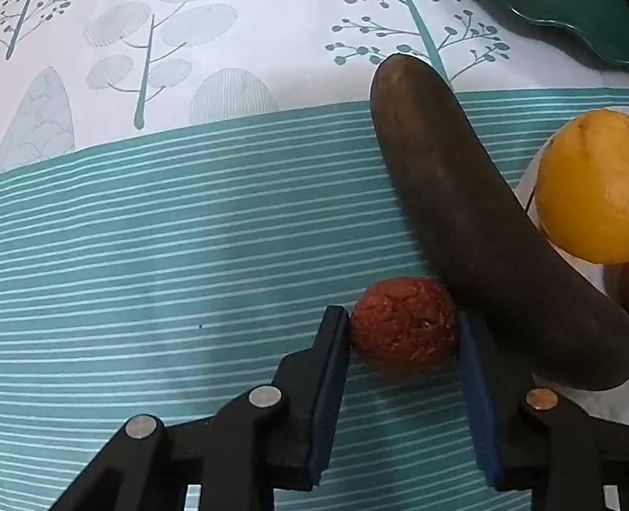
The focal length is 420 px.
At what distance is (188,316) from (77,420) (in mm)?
64

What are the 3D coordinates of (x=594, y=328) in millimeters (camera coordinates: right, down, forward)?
(81, 24, 102)

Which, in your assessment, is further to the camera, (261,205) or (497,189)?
(261,205)

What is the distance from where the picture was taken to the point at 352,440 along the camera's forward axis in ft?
0.414

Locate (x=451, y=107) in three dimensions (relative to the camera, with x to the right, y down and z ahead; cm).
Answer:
(4.3, -4.8, 12.3)

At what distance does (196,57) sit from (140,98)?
0.030 m

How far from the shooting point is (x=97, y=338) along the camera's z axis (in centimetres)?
13.6

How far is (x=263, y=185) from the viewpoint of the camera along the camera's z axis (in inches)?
5.80

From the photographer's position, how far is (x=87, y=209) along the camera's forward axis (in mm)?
148

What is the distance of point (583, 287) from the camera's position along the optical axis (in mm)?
106

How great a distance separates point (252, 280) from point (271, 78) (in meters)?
0.081

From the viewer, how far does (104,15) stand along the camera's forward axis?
173 mm

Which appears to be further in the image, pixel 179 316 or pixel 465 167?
pixel 179 316

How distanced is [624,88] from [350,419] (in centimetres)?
20.0

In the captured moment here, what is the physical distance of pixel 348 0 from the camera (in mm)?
168

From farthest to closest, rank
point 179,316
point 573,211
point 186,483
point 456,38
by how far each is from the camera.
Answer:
point 456,38 > point 179,316 > point 573,211 > point 186,483

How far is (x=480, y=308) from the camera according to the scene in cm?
11.2

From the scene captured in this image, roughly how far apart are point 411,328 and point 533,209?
0.075 m

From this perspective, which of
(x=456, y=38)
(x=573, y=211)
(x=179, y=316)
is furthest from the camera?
(x=456, y=38)

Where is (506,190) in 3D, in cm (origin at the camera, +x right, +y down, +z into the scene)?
(5.7, -1.9, 11.4)

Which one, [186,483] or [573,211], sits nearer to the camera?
[186,483]

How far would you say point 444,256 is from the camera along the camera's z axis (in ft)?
0.380

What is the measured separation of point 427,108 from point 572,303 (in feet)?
0.245
